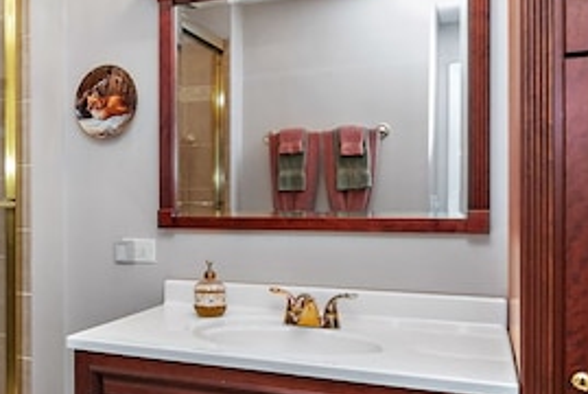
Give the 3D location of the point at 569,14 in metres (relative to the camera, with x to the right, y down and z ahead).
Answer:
(0.46, -0.32, 1.28)

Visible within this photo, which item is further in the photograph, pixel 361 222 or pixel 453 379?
pixel 361 222

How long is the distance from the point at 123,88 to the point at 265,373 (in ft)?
3.75

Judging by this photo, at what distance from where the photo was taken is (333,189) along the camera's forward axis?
2033mm

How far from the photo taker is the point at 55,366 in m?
2.18

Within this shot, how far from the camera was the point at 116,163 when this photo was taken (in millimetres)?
2186

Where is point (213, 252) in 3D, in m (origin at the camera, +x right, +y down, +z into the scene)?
(-0.27, 0.18, 2.11)

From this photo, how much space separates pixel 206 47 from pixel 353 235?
0.76m

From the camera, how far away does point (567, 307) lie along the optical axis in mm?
1282

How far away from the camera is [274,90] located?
81.7 inches

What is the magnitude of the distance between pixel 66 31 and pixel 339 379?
1.56m

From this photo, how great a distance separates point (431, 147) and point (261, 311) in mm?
682

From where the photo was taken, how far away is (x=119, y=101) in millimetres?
2148

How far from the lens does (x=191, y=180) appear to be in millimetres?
2128

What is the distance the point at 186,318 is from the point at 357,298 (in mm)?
497

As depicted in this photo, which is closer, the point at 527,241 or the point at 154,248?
the point at 527,241

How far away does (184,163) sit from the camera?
2.13 m

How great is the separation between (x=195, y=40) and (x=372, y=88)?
587mm

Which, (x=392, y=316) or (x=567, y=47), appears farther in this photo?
(x=392, y=316)

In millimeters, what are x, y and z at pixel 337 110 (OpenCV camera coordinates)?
(113, -257, 2035)

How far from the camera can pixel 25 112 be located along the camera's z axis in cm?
208
